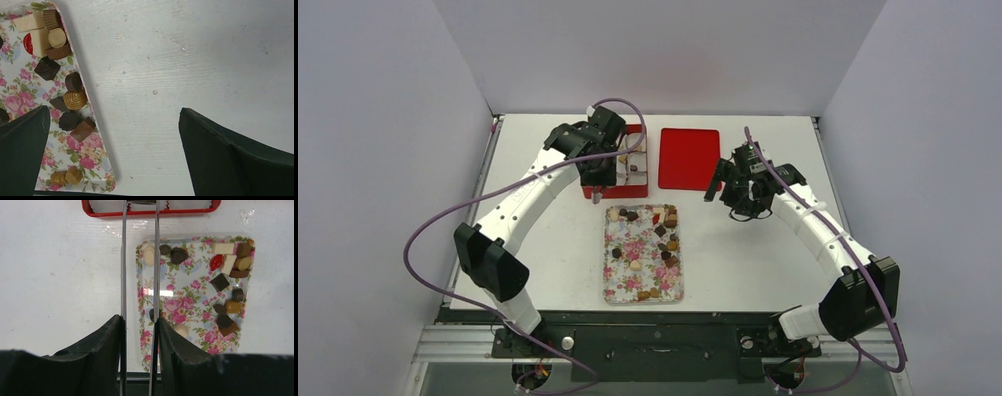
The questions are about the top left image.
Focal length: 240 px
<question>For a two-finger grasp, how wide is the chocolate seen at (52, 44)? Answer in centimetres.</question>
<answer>Approx. 2.2 centimetres.</answer>
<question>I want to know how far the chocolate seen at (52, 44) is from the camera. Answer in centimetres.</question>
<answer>Approx. 30.0 centimetres.</answer>
